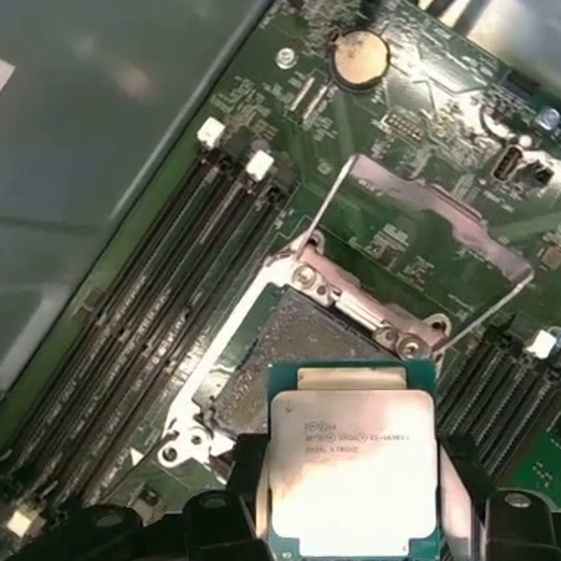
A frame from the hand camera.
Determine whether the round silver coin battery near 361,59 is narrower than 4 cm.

yes

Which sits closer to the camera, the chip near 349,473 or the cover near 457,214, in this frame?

The chip is nearer.

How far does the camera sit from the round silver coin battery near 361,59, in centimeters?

I'd estimate 21 cm.

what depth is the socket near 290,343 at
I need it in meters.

The camera is 0.21 m from the socket near 290,343.

